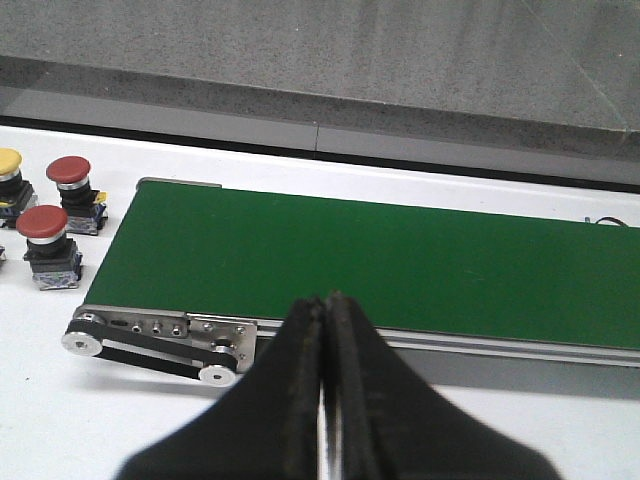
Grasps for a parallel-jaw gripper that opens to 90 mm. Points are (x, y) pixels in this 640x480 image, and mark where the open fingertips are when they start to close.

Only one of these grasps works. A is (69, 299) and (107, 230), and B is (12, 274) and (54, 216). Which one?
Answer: B

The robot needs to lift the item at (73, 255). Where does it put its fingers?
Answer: [[11, 256], [87, 234]]

